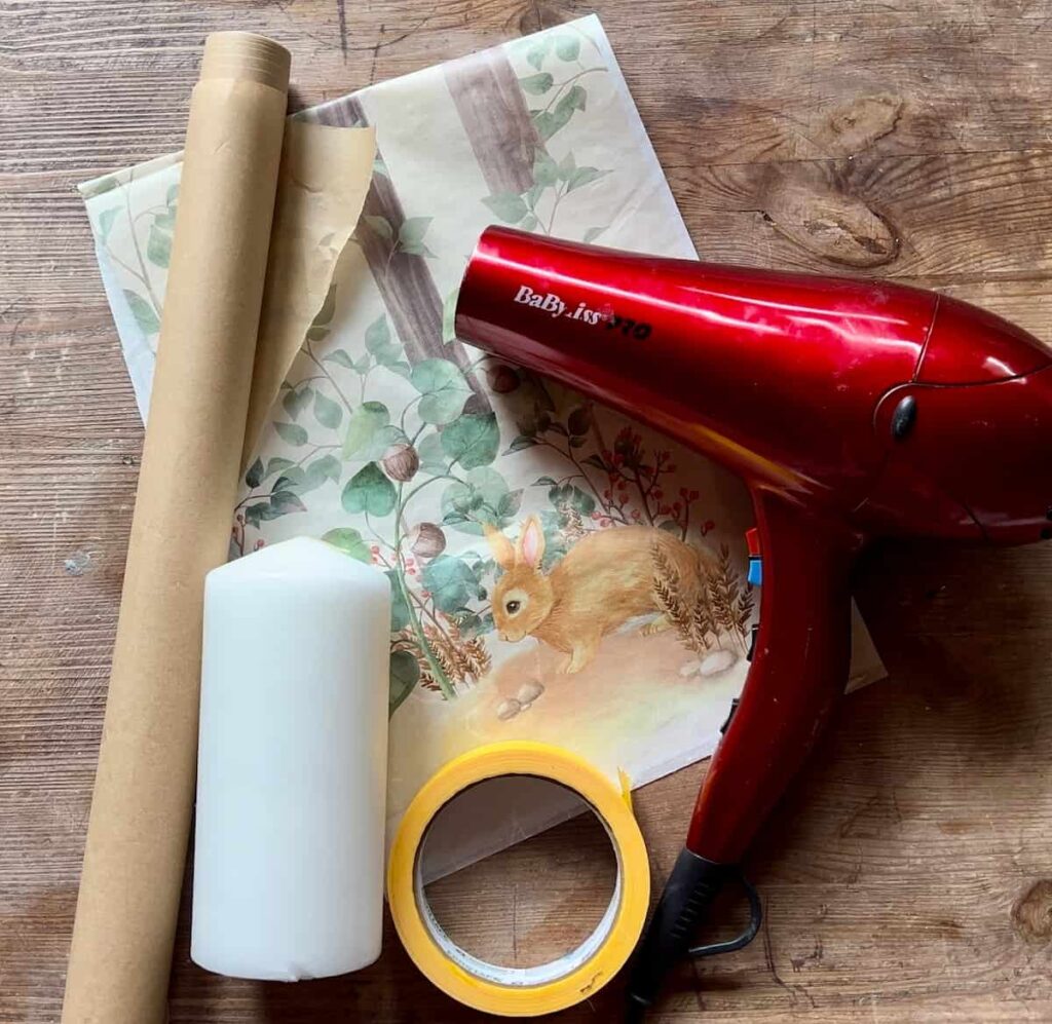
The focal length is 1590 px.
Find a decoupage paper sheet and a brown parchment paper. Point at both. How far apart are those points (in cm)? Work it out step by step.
Decoupage paper sheet: pixel (490, 433), depth: about 61.2 cm
Brown parchment paper: pixel (304, 249), depth: about 61.0 cm
Offset in the image plane: about 10.0 cm
Depth offset = 61.2 - 61.0 = 0.2 cm
Total distance = sqrt(offset in the image plane^2 + depth offset^2) = sqrt(10.0^2 + 0.2^2) = 10.0 cm
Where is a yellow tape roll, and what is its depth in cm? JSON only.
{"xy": [542, 977], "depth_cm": 58.0}
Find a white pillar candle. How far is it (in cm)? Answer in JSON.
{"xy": [292, 765], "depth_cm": 54.9}
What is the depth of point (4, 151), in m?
0.611
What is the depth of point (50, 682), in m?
0.602
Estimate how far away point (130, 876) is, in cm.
57.0
